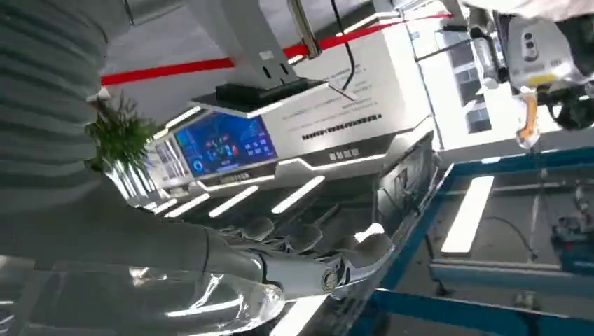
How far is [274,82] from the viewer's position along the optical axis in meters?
0.961
